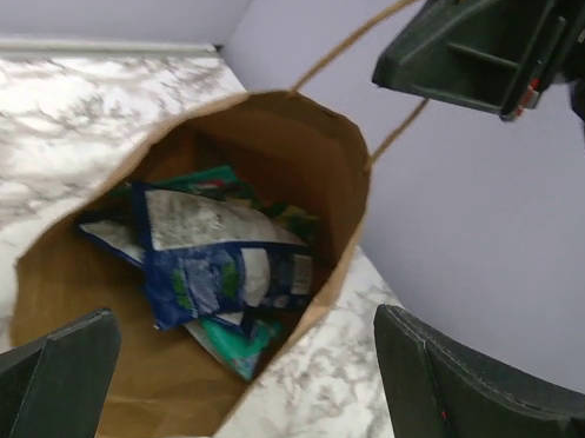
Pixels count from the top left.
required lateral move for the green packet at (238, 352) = Left.
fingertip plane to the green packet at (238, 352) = 15 centimetres.
